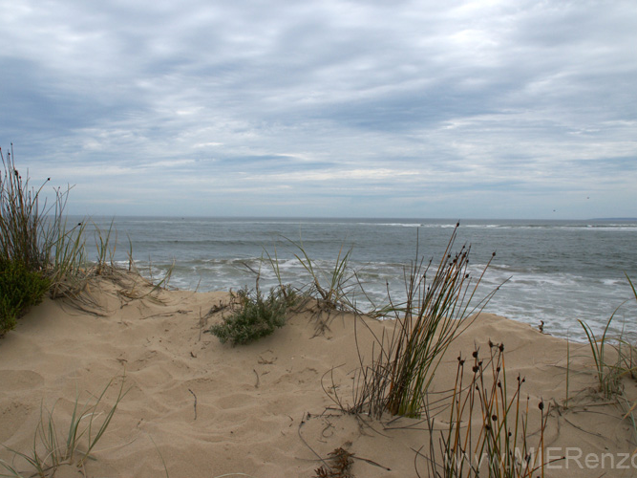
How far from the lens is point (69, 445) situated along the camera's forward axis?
6.91 ft

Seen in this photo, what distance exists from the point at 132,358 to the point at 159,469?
5.41ft

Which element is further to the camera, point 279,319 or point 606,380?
point 279,319

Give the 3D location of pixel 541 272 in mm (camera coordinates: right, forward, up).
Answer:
(6400, 12014, -987)

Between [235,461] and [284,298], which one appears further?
[284,298]

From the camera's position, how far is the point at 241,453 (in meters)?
2.28

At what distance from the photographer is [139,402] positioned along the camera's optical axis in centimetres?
283

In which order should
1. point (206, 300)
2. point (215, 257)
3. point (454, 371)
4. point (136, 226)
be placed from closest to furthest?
point (454, 371) → point (206, 300) → point (215, 257) → point (136, 226)

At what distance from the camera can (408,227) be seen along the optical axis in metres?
51.6

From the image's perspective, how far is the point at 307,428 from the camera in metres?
2.49

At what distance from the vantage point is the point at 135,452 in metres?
2.22

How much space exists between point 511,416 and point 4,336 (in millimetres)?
4073

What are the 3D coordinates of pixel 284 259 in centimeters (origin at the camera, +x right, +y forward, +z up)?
(-122, 1395, -73)

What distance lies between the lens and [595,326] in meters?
5.82

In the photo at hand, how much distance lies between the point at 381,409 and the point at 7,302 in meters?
3.50

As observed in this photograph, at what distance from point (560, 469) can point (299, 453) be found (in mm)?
1354

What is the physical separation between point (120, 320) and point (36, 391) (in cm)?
157

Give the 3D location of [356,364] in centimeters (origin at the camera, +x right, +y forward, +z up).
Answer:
(33, 355, -111)

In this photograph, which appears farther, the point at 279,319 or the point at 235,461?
the point at 279,319

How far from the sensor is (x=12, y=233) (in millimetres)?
3878

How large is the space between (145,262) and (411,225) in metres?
53.8

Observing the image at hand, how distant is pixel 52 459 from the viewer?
6.75 ft

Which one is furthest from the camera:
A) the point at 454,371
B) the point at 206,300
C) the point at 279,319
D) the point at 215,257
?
the point at 215,257
